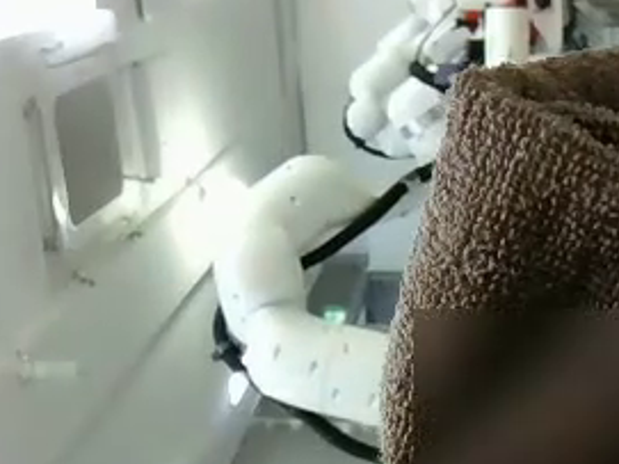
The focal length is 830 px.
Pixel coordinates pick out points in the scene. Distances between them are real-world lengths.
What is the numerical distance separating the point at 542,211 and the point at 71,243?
294.8cm

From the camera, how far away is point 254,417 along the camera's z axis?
4.57 metres

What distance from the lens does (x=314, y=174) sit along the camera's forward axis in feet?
3.67

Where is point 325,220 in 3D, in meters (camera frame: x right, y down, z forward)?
(0.021, -0.015, 1.096)

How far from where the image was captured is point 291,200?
3.571ft

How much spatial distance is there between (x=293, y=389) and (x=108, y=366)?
7.709ft

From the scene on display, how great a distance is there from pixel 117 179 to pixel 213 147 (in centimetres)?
103.6

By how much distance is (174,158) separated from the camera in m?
3.81

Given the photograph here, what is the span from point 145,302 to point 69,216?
0.70 meters

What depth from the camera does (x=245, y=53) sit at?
477.1 cm

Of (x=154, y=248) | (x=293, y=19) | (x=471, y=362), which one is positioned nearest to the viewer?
(x=471, y=362)

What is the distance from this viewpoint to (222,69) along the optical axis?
4444 mm

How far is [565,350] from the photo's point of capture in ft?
0.31

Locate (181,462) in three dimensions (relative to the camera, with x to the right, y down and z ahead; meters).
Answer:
(-0.593, 1.072, 3.744)

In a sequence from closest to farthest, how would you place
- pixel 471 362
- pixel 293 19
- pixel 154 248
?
pixel 471 362 → pixel 154 248 → pixel 293 19

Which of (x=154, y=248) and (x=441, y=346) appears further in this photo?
(x=154, y=248)

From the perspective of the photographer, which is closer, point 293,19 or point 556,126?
point 556,126

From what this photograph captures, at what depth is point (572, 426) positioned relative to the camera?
89mm

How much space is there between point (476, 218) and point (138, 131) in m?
3.45

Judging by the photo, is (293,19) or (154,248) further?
(293,19)

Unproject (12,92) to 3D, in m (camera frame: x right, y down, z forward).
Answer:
(-0.975, -0.467, 2.608)

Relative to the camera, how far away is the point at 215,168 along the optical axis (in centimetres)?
426.9

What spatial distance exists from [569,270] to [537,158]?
0.047 ft
